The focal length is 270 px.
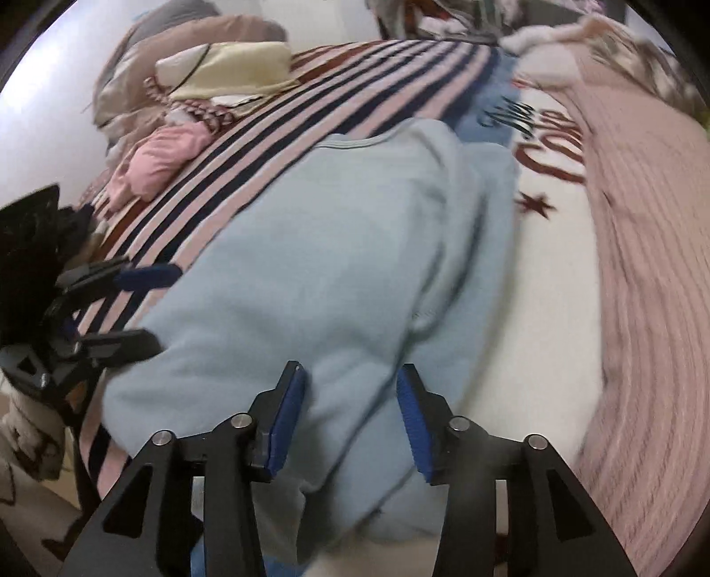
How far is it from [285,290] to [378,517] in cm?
12.2

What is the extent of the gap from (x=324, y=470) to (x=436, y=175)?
170 millimetres

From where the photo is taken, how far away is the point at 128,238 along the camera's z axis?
308mm

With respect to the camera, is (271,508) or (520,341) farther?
(520,341)

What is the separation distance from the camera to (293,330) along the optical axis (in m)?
0.124

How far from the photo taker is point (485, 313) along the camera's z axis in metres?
0.120

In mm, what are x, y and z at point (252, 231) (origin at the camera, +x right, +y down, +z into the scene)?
(-57, -42, 153)

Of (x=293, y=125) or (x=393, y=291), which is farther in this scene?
(x=293, y=125)

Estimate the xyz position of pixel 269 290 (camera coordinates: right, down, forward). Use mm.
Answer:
(-40, -6, 132)

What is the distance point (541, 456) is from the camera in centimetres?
5.4

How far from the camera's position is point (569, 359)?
0.391 ft

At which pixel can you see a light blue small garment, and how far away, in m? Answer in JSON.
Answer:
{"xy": [333, 231], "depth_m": 0.147}

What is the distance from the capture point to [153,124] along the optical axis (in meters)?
0.385

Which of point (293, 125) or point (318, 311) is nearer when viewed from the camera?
point (318, 311)

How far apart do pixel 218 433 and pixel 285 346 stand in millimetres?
58

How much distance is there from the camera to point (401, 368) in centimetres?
11.2

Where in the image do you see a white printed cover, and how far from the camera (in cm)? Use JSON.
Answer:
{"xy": [546, 266], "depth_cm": 15.1}

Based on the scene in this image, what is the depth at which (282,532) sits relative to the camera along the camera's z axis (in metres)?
0.082

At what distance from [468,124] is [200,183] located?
36.8cm
